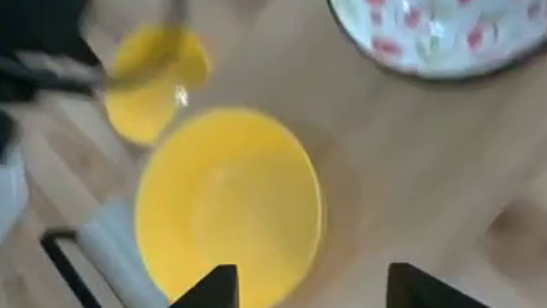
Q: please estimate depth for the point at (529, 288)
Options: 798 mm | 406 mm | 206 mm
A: 406 mm
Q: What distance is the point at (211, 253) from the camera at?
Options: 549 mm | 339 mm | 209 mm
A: 339 mm
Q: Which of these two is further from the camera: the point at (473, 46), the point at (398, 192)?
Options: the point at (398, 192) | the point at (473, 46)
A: the point at (398, 192)
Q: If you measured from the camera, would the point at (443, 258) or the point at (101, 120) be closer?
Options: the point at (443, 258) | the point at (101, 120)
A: the point at (443, 258)
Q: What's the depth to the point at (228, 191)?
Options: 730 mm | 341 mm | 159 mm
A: 341 mm
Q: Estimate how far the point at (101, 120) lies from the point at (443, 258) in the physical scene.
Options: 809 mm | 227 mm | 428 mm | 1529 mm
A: 428 mm
